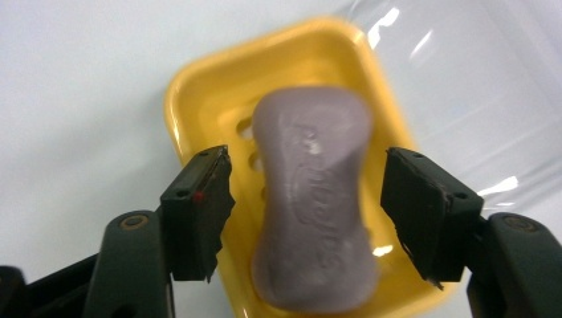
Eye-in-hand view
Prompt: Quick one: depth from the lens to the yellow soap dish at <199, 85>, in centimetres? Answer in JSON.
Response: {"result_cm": 12.8}

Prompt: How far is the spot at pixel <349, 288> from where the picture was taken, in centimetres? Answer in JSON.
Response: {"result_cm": 10.5}

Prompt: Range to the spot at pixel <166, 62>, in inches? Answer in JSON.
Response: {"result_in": 6.3}

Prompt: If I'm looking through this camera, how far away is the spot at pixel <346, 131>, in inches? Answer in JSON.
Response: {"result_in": 3.8}

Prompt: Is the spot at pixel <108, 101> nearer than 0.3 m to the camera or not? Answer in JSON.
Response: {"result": true}

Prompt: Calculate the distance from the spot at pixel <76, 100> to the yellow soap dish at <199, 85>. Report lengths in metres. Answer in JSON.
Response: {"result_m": 0.081}

